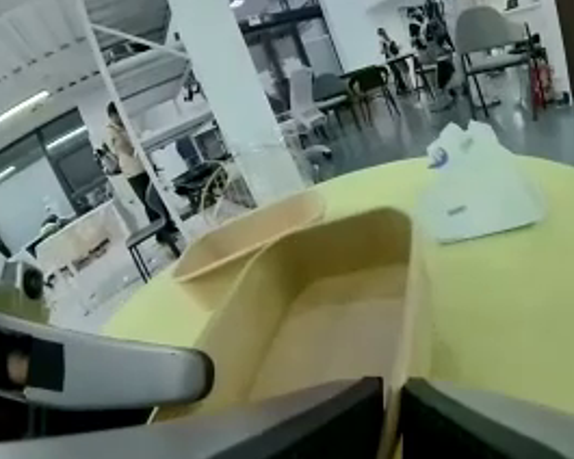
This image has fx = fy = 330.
Depth-wise, of point column 520, row 341 and point column 570, row 384, the nearer is point column 570, row 384.
Seen from the camera, point column 139, row 76 lies at a depth of two thousand eighty millimetres.
The estimated depth of point column 228, row 369 from the camera is one hundred sixty-six millimetres.
The estimated depth of point column 447, row 234 from the camera is two hundred thirty-five millimetres.
Point column 557, row 356 has a depth from the camera of one hundred nineteen millimetres.
